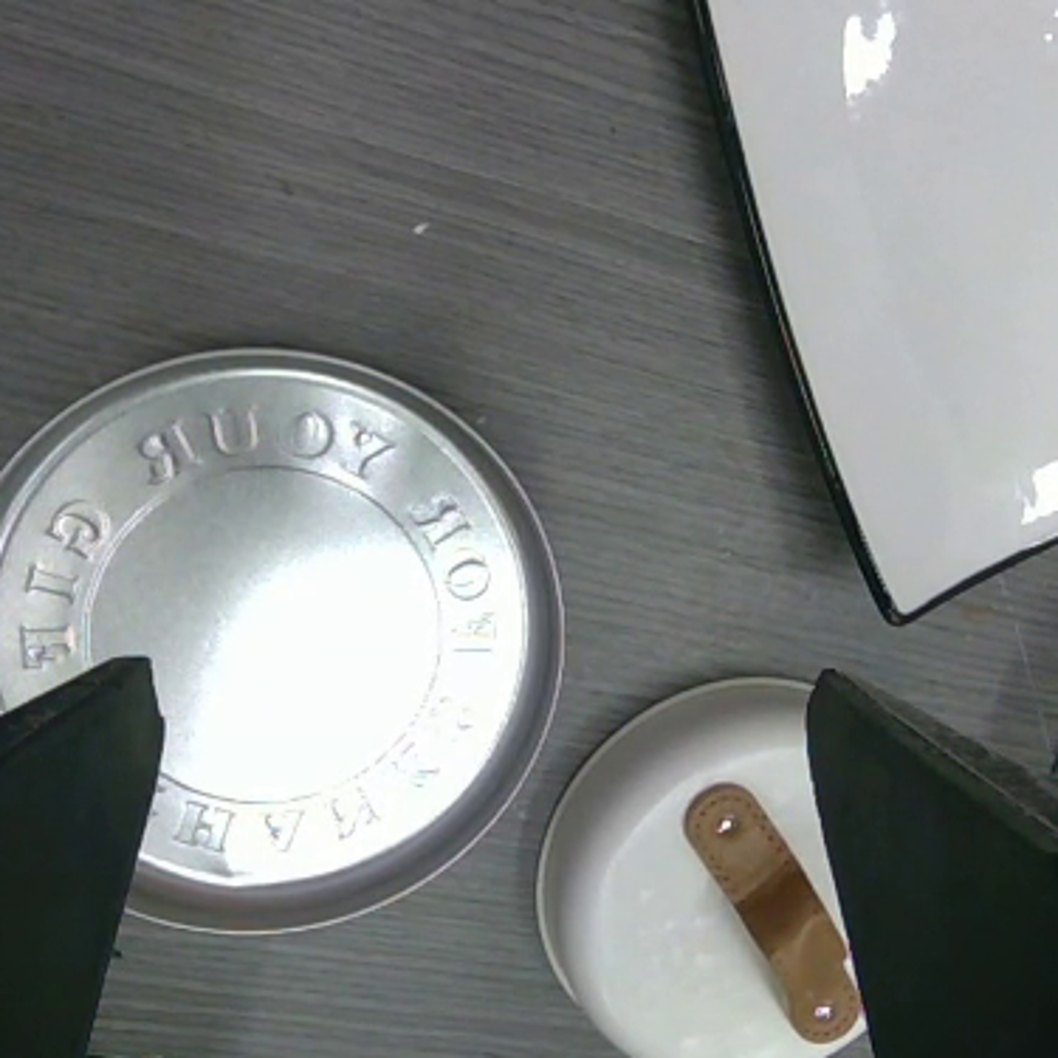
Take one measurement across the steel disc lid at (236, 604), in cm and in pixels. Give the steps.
Actual size ≈ 14.2 cm
Edge pixels: (56, 421), (472, 843)
Size in pixels = √((472 − 56)² + (843 − 421)²) = 593 px
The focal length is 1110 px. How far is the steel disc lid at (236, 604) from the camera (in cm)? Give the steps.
Distance = focal length × actual size / size in pixels = 1110 × 14.2 / 593 = 26.6 cm
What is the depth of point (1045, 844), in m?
0.09
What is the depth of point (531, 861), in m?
0.29
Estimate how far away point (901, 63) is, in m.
0.25
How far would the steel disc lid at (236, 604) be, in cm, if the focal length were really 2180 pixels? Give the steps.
Distance = focal length × actual size / size in pixels = 2180 × 14.2 / 593 = 52.2 cm
